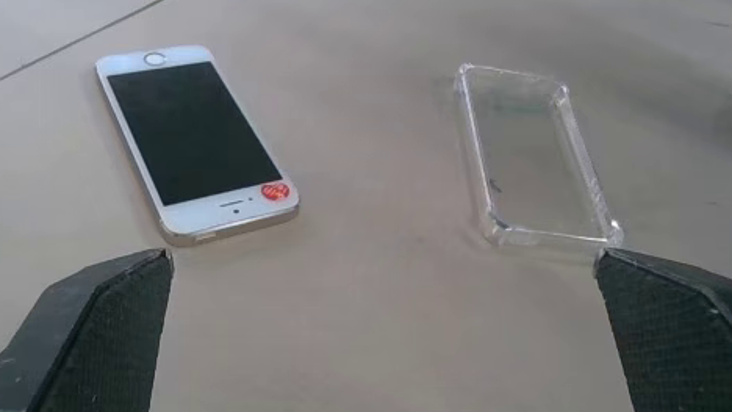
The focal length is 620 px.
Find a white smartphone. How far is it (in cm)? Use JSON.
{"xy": [211, 177], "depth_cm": 25.0}
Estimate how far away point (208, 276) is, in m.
0.224
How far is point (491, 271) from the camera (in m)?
0.243
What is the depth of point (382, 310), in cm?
22.3
